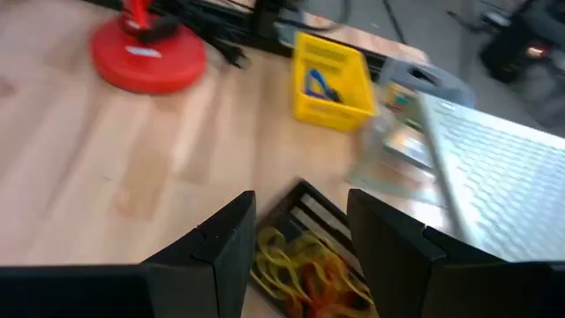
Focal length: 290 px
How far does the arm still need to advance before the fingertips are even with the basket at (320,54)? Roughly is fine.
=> About 41 centimeters
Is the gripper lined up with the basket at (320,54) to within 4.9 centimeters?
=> Nope
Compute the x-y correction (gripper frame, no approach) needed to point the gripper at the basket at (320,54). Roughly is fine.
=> 5 centimeters to the right, 5 centimeters up
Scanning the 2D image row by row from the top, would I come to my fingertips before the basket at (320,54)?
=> Nope
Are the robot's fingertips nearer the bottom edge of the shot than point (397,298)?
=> Nope
